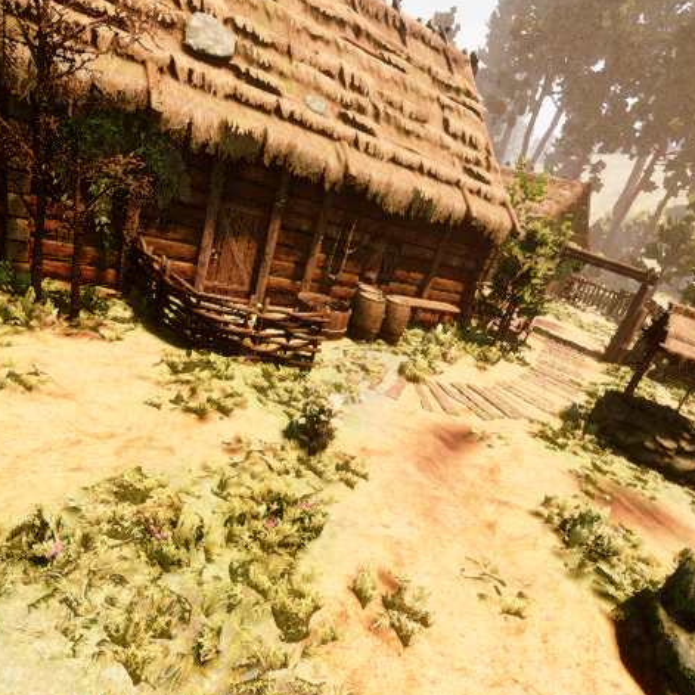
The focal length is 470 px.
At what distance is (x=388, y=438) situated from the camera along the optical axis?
7108 millimetres

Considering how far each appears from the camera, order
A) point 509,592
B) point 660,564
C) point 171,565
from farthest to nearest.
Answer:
point 660,564 → point 509,592 → point 171,565

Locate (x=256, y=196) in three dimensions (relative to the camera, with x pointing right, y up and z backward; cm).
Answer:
(-191, 312, -1028)

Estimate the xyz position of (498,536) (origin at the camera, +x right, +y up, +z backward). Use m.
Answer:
(1.84, -2.31, -5.54)

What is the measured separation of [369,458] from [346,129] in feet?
25.3

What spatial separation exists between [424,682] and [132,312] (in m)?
7.47

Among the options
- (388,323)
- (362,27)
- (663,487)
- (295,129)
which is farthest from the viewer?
(362,27)

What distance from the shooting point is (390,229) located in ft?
40.8

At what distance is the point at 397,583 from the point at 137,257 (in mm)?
7732

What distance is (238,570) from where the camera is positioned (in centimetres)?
379

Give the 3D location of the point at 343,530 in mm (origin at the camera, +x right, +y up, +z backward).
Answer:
(-41, -1962, -4892)

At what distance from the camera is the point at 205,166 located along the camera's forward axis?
9.52 metres

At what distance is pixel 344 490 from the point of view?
560cm

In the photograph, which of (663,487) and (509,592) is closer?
(509,592)

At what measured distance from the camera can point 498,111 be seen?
59529 mm

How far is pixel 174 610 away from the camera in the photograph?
3367 mm

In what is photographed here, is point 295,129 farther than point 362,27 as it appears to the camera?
No

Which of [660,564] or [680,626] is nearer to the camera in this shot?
[680,626]

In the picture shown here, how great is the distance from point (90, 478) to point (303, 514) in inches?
80.5

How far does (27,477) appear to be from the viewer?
4.27 metres

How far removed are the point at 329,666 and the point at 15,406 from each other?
436 centimetres

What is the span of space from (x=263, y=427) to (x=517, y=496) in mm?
3641

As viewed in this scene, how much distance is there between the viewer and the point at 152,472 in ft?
15.4
